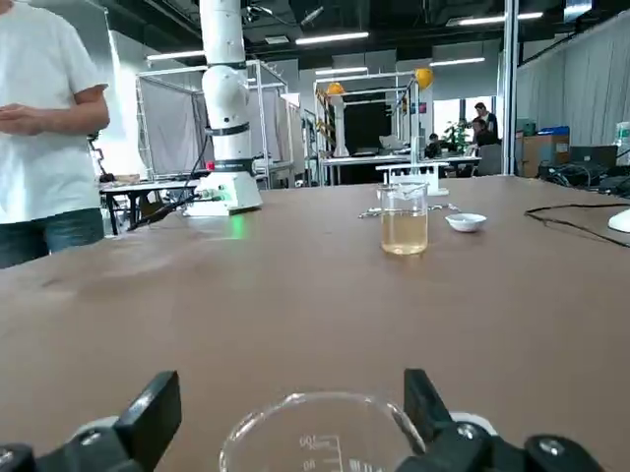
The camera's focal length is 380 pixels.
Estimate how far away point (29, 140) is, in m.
1.018
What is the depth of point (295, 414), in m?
0.232
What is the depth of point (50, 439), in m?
0.229
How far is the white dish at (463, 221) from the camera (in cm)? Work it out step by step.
Actual size ≈ 5.9 cm
Edges: (449, 223), (484, 223)
Size in the image = 484 − 449 = 35 px
Depth = focal length × actual size / size in the image = 380 × 5.9 / 35 = 64.1 cm
